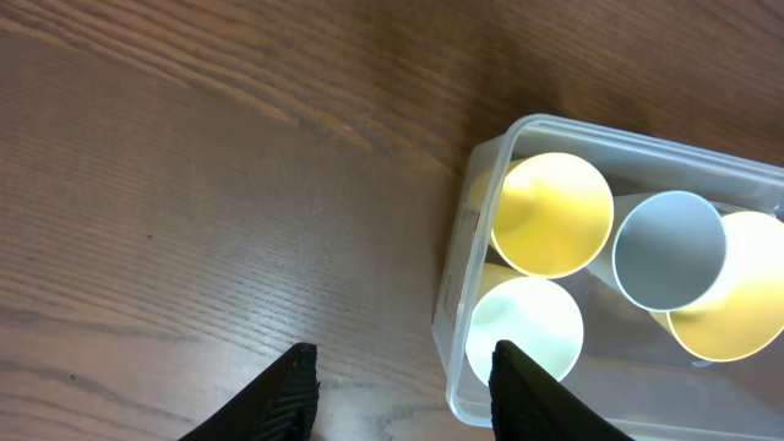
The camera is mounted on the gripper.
[request] Along the gripper's pointing direction, would the container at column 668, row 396 lie beyond a 20 inches advance?
[reply] No
[request] I need the distance between the fingertips and the pale yellow round cup at column 554, row 219. Round it. Answer in a sentence.
[reply] It measures 9 inches.
[request] Point the gripper at the container: going by the camera picture, up or down? Tell me briefly.
[reply] Down, in the camera frame.
[request] How far must the arm move sideways so the gripper is aligned with the container? Round it. Tell me briefly.
[reply] Should be 10 inches right.
